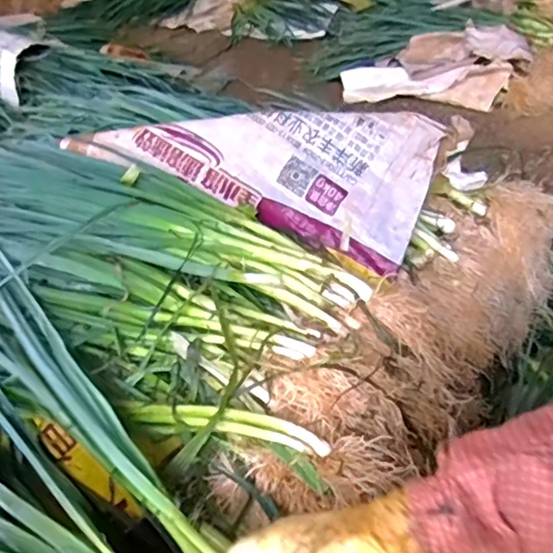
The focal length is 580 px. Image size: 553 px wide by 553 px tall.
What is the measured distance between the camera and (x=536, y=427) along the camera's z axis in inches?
12.90

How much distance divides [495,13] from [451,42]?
202 millimetres

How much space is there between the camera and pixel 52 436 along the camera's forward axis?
23.53 inches

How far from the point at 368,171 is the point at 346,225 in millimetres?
72

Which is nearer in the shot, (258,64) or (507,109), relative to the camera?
(507,109)

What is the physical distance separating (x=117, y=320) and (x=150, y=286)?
0.050 meters

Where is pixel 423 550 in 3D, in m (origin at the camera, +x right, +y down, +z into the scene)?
(0.083, 0.155, 0.328)

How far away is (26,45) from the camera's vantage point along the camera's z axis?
126.1cm

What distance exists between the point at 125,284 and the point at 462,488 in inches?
16.73

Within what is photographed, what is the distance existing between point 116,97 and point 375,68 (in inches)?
52.69

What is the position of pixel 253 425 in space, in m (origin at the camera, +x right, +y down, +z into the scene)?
(-0.020, 0.132, 0.511)

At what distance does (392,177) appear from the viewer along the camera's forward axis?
69.3 centimetres

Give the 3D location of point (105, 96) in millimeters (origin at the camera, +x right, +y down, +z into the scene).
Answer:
(-267, -280, 902)

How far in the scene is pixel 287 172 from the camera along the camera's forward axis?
0.713 meters

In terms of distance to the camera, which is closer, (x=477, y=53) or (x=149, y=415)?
(x=149, y=415)

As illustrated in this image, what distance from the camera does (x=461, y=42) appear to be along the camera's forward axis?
1871 mm

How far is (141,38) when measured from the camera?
2563 mm

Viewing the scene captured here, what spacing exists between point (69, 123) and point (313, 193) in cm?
45.6

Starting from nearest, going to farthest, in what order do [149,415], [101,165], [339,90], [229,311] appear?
[149,415], [229,311], [101,165], [339,90]

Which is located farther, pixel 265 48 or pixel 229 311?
pixel 265 48

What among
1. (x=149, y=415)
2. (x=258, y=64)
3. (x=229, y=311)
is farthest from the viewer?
(x=258, y=64)

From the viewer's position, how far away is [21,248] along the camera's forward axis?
2.326ft

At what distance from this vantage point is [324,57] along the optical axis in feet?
6.893
